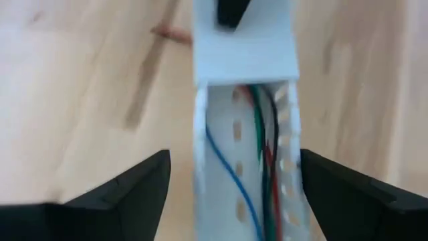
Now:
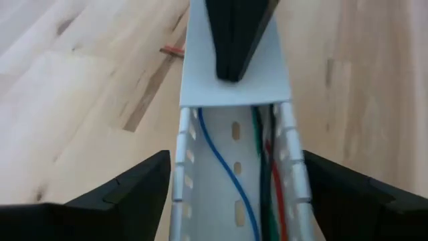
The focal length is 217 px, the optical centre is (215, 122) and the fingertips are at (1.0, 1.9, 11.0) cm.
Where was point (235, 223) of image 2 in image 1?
[237, 219]
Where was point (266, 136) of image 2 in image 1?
[268, 135]
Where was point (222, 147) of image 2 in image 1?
[224, 147]
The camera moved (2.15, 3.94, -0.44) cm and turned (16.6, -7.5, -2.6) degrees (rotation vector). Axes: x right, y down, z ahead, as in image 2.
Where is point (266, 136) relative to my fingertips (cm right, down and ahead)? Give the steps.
In image 1: (268, 135)
Lens distortion: small
Without the rotation = (268, 135) rotated by (-16.6, 7.5, 2.6) degrees = (302, 207)
Disparity in y = 207 - 136 = 71 px
Pixels from centre = 207 - 122 = 85 px
Depth = (focal length × move down - pixels from centre × move ahead) / disparity = (217 × 3.94 - 85 × (-0.44)) / 71 = (854.98 - (-37.4)) / 71 = 892.38 / 71 = 12.6 cm
Right of the camera = (x - centre x) × depth / focal length = (266 - 215) × 12.6 / 217 = 3.0 cm
Down from the camera = (y - centre y) × depth / focal length = (136 - 122) × 12.6 / 217 = 0.8 cm
From the fingertips = (right, down, depth) - fingertips = (3.0, 0.8, 12.6) - (1.0, 1.9, 11.0) = (2.0, -1.1, 1.6) cm
Between the fingers? no
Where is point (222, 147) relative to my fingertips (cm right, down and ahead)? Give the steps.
In image 1: (224, 147)
Lens distortion: small
Without the rotation = (224, 147) rotated by (-16.6, 7.5, 2.6) degrees = (252, 217)
Disparity in y = 217 - 147 = 70 px
Pixels from centre = 217 - 122 = 95 px
Depth = (focal length × move down - pixels from centre × move ahead) / disparity = (217 × 3.94 - 95 × (-0.44)) / 70 = (854.98 - (-41.8)) / 70 = 896.78 / 70 = 12.8 cm
Right of the camera = (x - centre x) × depth / focal length = (222 - 215) × 12.8 / 217 = 0.4 cm
Down from the camera = (y - centre y) × depth / focal length = (147 - 122) × 12.8 / 217 = 1.5 cm
From the fingertips = (right, down, depth) - fingertips = (0.4, 1.5, 12.8) - (1.0, 1.9, 11.0) = (-0.6, -0.4, 1.8) cm
Between the fingers? no
